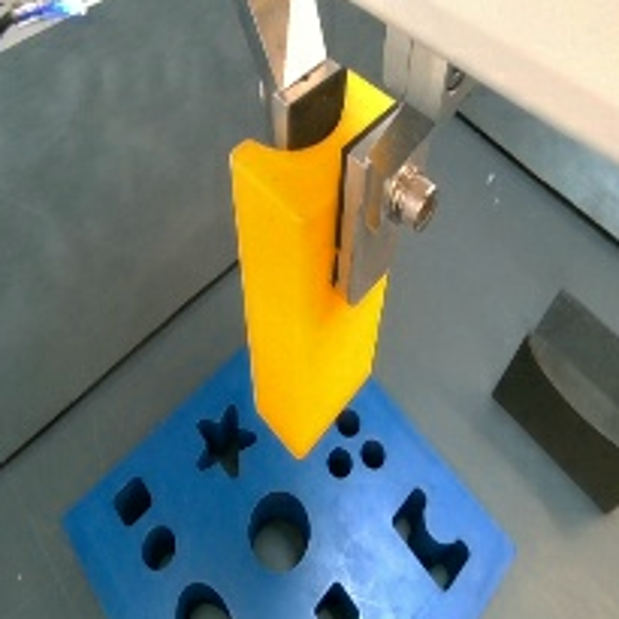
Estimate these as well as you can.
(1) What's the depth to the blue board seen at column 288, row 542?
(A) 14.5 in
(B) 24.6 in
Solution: A
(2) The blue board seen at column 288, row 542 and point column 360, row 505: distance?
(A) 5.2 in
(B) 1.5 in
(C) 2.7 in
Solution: C
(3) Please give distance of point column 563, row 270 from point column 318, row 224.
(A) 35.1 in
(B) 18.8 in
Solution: B
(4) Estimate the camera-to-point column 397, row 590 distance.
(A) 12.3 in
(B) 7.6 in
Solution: A
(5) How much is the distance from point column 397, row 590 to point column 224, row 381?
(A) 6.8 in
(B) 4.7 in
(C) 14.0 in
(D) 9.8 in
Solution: A
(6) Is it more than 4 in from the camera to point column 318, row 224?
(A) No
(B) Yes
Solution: B
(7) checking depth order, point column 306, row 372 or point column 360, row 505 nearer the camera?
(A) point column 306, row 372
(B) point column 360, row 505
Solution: A
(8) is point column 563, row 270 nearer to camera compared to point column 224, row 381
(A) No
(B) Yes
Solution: A
